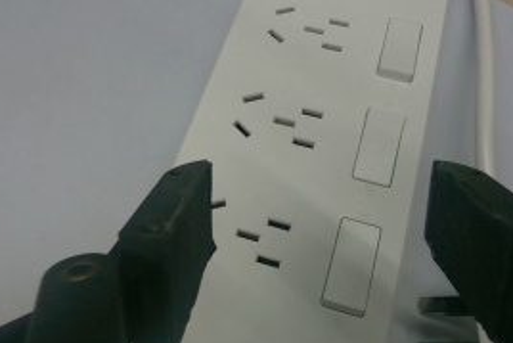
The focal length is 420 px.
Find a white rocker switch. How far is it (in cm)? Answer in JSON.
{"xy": [351, 265], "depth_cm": 13.1}
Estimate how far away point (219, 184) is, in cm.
14.3
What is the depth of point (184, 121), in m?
0.181
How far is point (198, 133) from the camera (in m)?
0.152
